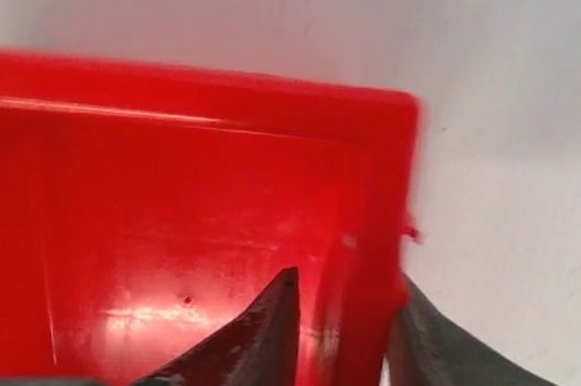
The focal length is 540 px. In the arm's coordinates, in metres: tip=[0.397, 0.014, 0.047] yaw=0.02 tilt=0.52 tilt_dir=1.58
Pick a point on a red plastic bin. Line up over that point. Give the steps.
Red plastic bin: pixel (68, 202)
Spot straight below the gripper: (342, 279)
Error right in the image ≈ -0.082 m
Error up in the image ≈ 0.016 m
Image right, in the arm's axes = (cos(yaw), sin(yaw)) = (cos(0.02), sin(0.02)) = (1.000, 0.020)
Image up, in the arm's axes = (-sin(yaw), cos(yaw)) = (-0.020, 1.000)
Move = error right · image right + error up · image up = -0.082 · (1.000, 0.020) + 0.016 · (-0.020, 1.000) = (-0.082, 0.014) m
New position = tip + move = (0.397, 0.014) + (-0.082, 0.014) = (0.315, 0.028) m
Length of the move = √((-0.082)² + 0.014²) = 0.083 m
Lined up already (within 0.02 m)? 0.083 ≥ 0.02, so no
